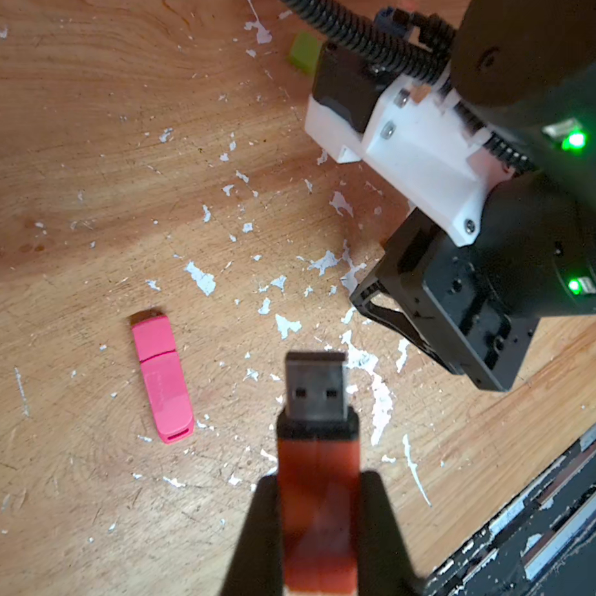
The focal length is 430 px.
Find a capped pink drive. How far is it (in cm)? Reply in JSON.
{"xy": [163, 381], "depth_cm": 21.8}
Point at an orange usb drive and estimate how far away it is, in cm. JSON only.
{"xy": [316, 405], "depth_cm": 8.3}
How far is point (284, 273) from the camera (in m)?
0.258
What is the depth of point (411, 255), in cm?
20.6
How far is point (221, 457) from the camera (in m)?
0.236
